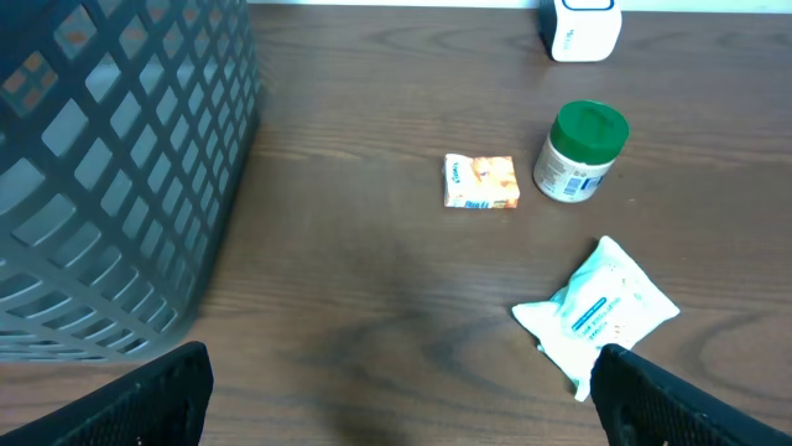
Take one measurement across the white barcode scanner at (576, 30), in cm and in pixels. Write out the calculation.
Real size: about 10.7 cm
Edges: (540, 30), (619, 30)
Size in the image = 619 - 540 = 79 px
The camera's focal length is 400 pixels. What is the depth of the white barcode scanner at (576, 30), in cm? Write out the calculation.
Depth = focal length * real size / size in the image = 400 * 10.7 / 79 = 54.2 cm
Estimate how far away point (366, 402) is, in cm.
30.8
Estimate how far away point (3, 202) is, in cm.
15.0
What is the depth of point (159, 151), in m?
0.25
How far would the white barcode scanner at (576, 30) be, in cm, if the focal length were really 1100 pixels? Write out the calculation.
Depth = focal length * real size / size in the image = 1100 * 10.7 / 79 = 149.0 cm
